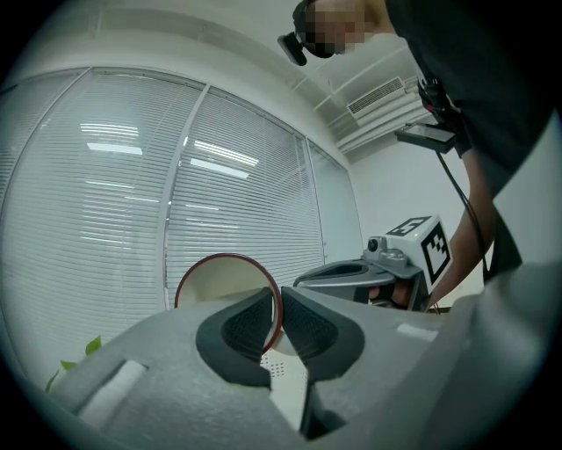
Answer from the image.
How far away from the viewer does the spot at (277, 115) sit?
113.0 cm
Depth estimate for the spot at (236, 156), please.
76.6 cm
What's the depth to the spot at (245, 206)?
73.4 cm
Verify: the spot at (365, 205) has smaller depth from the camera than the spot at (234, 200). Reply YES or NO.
NO
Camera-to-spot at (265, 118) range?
104.7 cm
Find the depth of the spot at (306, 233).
99.9 cm
